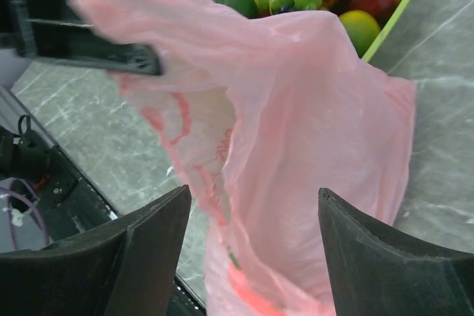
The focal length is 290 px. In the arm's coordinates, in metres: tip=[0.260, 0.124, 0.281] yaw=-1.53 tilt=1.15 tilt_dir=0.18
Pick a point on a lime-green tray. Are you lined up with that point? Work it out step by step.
Lime-green tray: pixel (388, 26)
Spot straight below the gripper: (319, 217)
Offset right in the image ≈ 0.109 m
Offset up in the image ≈ 0.234 m
Image right, in the arm's axes = (cos(yaw), sin(yaw)) = (cos(-1.53), sin(-1.53)) = (0.041, -0.999)
Image up, in the arm's axes = (-sin(yaw), cos(yaw)) = (0.999, 0.041)
Move = offset right × image right + offset up × image up = 0.109 × (0.041, -0.999) + 0.234 × (0.999, 0.041) = (0.238, -0.099) m
New position = tip + move = (0.260, 0.124) + (0.238, -0.099) = (0.498, 0.025) m
Length of the move = √(0.238² + (-0.099)²) = 0.258 m
Lined up (within 0.02 m)? 0.258 ≥ 0.02, so no
